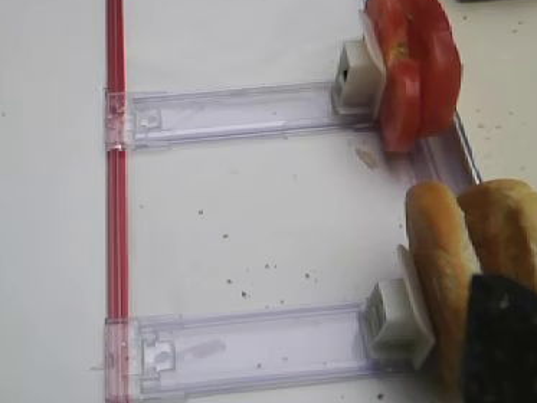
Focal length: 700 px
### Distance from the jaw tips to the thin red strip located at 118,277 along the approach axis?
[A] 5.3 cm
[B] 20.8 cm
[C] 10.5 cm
B

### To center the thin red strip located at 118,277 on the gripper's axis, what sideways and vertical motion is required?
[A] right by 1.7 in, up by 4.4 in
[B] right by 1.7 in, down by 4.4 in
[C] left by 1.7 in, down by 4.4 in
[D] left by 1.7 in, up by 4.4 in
C

